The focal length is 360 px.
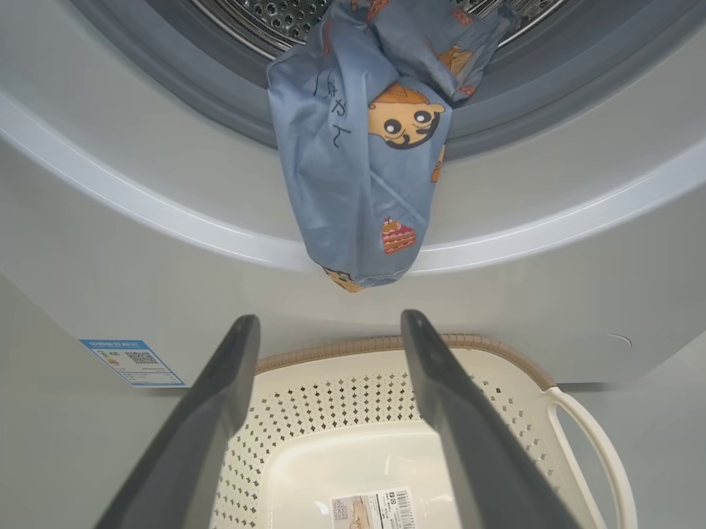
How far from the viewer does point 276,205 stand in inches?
9.37

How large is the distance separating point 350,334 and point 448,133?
0.580 feet

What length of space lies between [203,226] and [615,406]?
518 millimetres

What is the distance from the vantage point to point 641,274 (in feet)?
0.830

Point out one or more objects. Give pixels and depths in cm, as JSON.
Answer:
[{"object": "blue sticker", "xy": [129, 360], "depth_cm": 36.6}, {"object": "grey seal", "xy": [198, 92], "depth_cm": 19.0}, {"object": "clothes", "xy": [359, 168], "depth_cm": 19.1}]

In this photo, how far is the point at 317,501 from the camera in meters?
0.337

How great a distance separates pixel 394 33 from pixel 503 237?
0.467 feet

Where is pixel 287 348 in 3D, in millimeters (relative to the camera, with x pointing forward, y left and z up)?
(331, 61, -78)

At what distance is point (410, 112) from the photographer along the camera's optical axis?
19.4 centimetres

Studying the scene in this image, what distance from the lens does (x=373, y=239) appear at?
0.206 m

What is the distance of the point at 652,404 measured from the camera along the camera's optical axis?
18.36 inches

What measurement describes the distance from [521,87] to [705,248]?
158 mm

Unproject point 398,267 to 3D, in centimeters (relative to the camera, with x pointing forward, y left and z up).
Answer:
(22.0, -2.7, -0.2)

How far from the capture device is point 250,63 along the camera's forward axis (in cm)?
18.3

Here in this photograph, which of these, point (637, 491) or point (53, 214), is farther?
point (637, 491)

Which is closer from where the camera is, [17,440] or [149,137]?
[149,137]

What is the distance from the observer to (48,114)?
18.1 cm

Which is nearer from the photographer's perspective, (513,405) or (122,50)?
(122,50)
